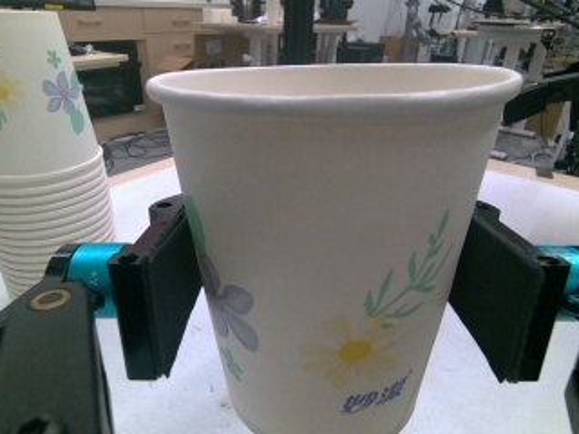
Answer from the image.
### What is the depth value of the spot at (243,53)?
2.611m

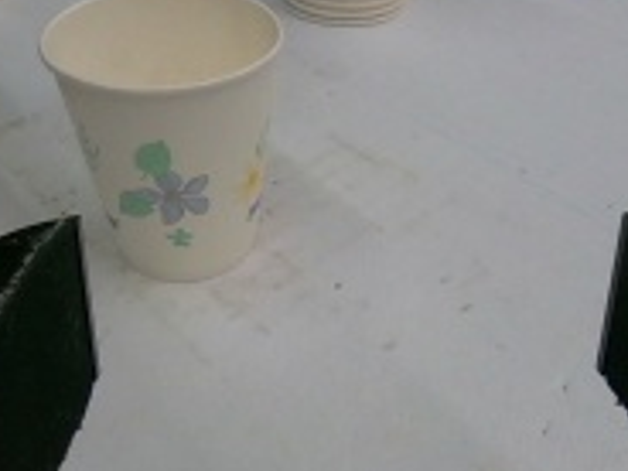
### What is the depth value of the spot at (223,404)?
0.221m

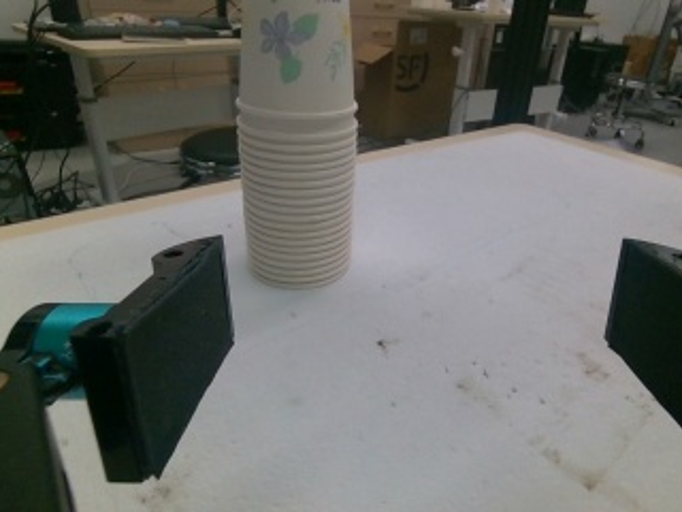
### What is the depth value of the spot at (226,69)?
1.905m

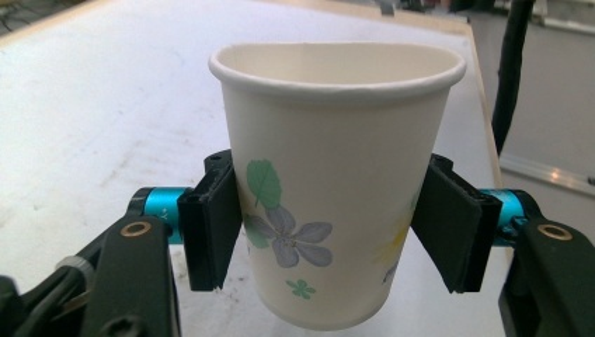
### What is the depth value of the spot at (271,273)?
0.088m

